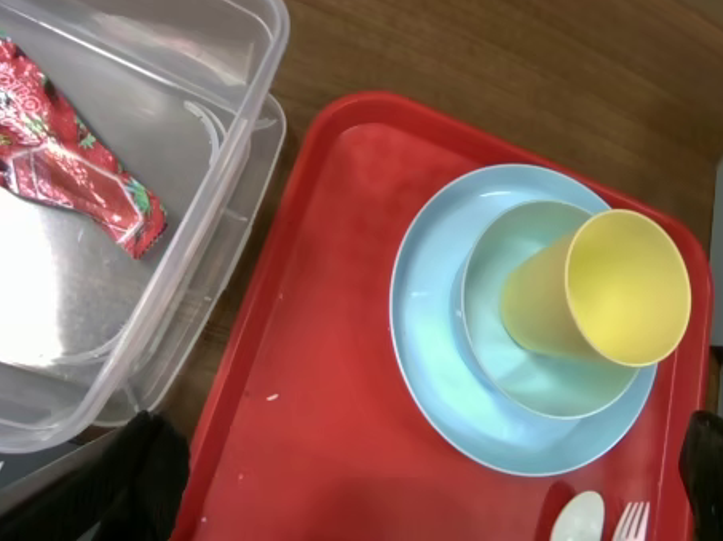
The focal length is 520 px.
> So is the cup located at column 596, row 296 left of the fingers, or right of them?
I'm going with right.
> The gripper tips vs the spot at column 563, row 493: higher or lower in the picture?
The gripper tips are higher in the picture.
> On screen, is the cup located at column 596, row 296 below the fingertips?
No.
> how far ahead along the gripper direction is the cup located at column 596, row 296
That'd be 15.5 centimeters.
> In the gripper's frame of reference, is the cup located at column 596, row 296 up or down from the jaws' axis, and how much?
The gripper should go 6.1 centimeters down.
